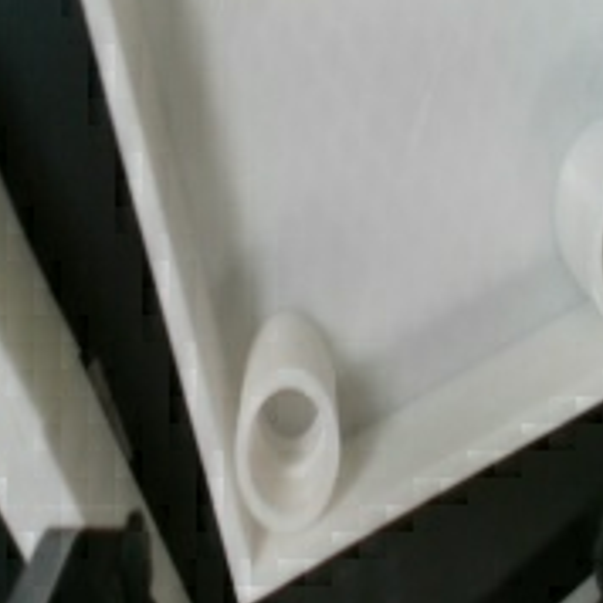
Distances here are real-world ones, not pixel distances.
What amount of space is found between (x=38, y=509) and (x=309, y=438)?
0.085 meters

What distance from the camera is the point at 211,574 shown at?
0.688 ft

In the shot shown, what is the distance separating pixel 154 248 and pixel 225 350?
4.2cm

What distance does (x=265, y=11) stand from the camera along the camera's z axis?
0.165 metres

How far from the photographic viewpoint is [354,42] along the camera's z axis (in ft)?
0.546

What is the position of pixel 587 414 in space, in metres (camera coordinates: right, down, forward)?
(0.109, 0.024, 0.198)

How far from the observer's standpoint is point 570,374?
16.5cm

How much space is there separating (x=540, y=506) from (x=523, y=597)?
25mm

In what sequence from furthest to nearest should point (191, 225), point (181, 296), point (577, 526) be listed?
point (577, 526) → point (191, 225) → point (181, 296)

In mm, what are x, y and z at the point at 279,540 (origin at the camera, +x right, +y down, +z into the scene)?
(-7, 43, 172)

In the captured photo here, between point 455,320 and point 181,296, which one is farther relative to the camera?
point 455,320

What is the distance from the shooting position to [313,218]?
17.7cm

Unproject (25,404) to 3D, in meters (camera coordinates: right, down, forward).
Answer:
(-0.082, 0.017, 0.166)

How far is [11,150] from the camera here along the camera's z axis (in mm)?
176

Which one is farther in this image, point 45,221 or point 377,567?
point 377,567

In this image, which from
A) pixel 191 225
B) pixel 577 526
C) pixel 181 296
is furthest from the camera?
pixel 577 526

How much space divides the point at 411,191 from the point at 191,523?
0.351 feet

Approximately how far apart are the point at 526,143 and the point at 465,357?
4.6 centimetres

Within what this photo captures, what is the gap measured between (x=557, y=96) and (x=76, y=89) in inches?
6.04

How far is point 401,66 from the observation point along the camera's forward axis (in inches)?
6.61

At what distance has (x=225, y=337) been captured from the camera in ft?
0.607

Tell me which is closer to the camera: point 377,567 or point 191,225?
point 191,225

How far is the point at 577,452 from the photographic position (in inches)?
7.89
